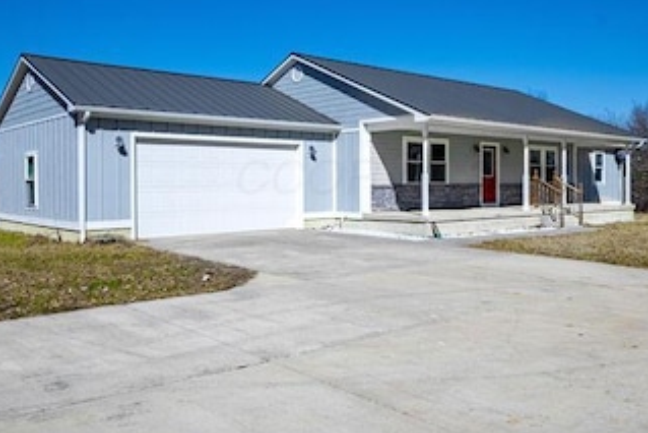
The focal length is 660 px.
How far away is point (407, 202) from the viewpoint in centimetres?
1958

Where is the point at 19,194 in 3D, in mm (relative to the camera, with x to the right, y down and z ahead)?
(-8508, -688, 19090)

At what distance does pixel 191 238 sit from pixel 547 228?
424 inches

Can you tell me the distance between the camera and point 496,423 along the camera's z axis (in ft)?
14.5

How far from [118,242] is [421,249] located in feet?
22.2

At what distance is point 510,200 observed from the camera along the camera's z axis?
2351 cm

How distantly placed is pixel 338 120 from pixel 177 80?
4826 millimetres

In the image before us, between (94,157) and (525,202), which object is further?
(525,202)

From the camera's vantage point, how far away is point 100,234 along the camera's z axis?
604 inches

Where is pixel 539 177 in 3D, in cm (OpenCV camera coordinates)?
(794, -146, 2375)

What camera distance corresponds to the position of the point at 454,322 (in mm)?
7420

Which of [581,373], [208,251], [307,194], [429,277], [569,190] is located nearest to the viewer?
[581,373]

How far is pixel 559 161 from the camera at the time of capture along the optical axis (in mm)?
24407

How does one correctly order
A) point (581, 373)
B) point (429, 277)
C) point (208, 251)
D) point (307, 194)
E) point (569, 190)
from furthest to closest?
point (569, 190) → point (307, 194) → point (208, 251) → point (429, 277) → point (581, 373)

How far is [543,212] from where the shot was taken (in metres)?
20.8

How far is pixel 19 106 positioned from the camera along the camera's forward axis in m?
18.8

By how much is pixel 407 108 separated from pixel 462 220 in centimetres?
335

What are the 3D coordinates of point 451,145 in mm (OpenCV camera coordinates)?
(4148, -2326, 20910)

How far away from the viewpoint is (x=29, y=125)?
18096 mm

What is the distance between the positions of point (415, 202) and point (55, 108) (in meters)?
10.1

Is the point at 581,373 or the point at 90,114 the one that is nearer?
the point at 581,373

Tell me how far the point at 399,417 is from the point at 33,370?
3.20 meters

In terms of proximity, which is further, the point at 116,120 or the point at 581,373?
the point at 116,120
